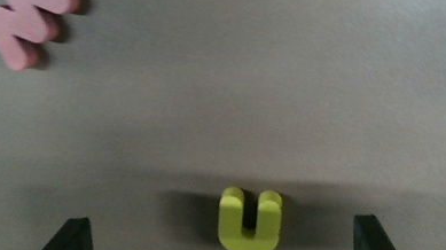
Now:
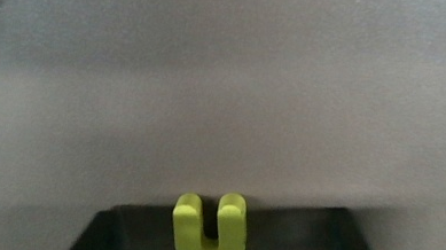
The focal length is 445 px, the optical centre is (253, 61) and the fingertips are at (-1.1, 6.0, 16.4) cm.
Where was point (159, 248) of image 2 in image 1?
[195, 230]
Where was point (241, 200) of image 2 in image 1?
[278, 196]
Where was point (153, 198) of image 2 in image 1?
[189, 184]
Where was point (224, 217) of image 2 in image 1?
[263, 210]
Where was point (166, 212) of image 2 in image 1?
[206, 199]
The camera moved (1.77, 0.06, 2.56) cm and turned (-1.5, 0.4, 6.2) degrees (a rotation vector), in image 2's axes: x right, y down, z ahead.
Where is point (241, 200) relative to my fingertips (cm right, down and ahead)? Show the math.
Same point in image 1: (278, 196)
Lens distortion: small
With the camera's turn undone = (278, 196) rotated by (1.5, -0.4, -6.2) degrees = (288, 180)
Shift in x = 288 - 241 = 47 px
Pixels from centre = 288 - 253 = 35 px
Depth = (focal length × move right - pixels from centre × move ahead) / shift = (445 × 1.77 - 35 × 2.56) / 47 = (787.65 - 89.6) / 47 = 698.05 / 47 = 14.9 cm
Right of the camera = (x - centre x) × depth / focal length = (241 - 253) × 14.9 / 445 = -0.4 cm
Down from the camera = (y - centre y) × depth / focal length = (200 - 61) × 14.9 / 445 = 4.7 cm
From the fingertips = (right, down, depth) - fingertips = (-0.4, 4.7, 14.9) - (-1.1, 6.0, 16.4) = (0.7, -1.3, -1.5) cm
Between the fingers? maybe
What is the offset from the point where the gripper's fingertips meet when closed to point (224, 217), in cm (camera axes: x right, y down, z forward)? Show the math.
Same point in image 1: (263, 210)
Lens distortion: small
With the camera's turn undone = (263, 210) rotated by (1.5, -0.4, -6.2) degrees = (275, 195)
Shift in x = 275 - 224 = 51 px
Pixels from centre = 275 - 253 = 22 px
Depth = (focal length × move right - pixels from centre × move ahead) / shift = (445 × 1.77 - 22 × 2.56) / 51 = (787.65 - 56.32) / 51 = 731.33 / 51 = 14.3 cm
Right of the camera = (x - centre x) × depth / focal length = (224 - 253) × 14.3 / 445 = -0.9 cm
Down from the camera = (y - centre y) × depth / focal length = (217 - 61) × 14.3 / 445 = 5.0 cm
From the fingertips = (right, down, depth) - fingertips = (-0.9, 5.0, 14.3) - (-1.1, 6.0, 16.4) = (0.2, -1.0, -2.1) cm
Between the fingers? maybe
